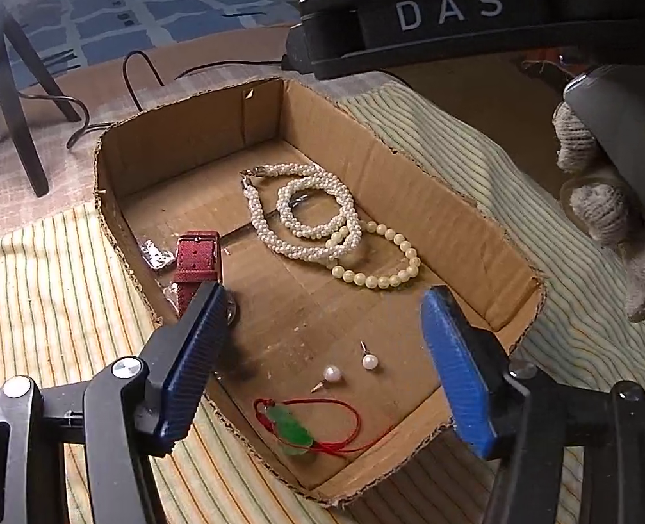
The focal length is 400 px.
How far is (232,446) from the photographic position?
7.47 inches

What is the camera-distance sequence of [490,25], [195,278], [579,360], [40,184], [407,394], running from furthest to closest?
[40,184]
[579,360]
[407,394]
[195,278]
[490,25]

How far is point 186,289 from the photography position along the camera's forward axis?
181 millimetres

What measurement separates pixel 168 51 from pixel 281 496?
1.671ft

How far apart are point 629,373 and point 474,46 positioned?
0.29 metres

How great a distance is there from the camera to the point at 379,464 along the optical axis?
0.16 metres

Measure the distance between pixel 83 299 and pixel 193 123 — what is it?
0.15 m

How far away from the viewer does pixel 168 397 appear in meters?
0.08

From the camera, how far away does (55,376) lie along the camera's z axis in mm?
191

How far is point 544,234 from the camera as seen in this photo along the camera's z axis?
30.6cm

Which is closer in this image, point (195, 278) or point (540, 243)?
point (195, 278)

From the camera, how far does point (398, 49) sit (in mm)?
65

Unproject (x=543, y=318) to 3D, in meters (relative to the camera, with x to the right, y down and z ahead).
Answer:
(0.160, 0.048, 0.257)

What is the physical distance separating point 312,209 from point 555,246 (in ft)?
0.69

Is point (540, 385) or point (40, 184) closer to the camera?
point (540, 385)

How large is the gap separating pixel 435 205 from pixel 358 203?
70 mm

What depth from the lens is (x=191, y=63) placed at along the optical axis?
1.384 feet

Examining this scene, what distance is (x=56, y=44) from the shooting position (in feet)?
1.60

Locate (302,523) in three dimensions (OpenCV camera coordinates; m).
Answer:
(-0.010, 0.135, 0.169)

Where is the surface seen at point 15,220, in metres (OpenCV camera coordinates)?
(-0.253, -0.021, 0.253)

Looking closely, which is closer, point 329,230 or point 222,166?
point 329,230

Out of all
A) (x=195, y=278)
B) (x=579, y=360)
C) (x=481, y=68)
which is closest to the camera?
(x=195, y=278)

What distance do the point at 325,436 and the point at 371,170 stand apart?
0.587 feet
